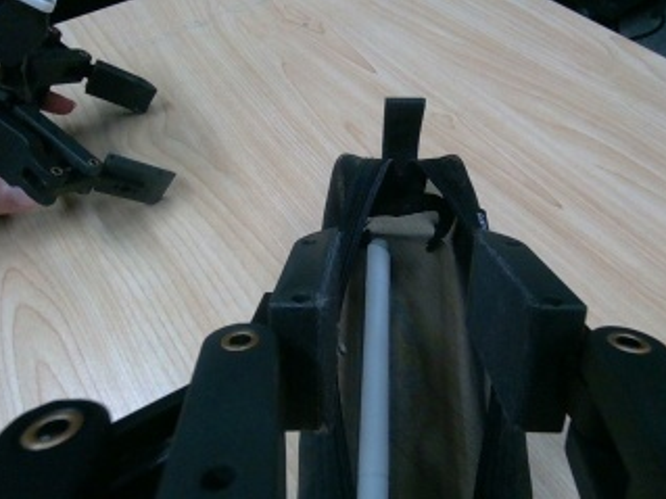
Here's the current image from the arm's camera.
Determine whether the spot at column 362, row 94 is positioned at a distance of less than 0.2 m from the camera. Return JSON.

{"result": false}

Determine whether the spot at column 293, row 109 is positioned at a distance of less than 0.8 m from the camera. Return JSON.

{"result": true}

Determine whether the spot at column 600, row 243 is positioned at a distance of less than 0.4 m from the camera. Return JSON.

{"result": true}

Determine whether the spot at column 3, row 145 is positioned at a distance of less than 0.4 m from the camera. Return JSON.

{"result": true}

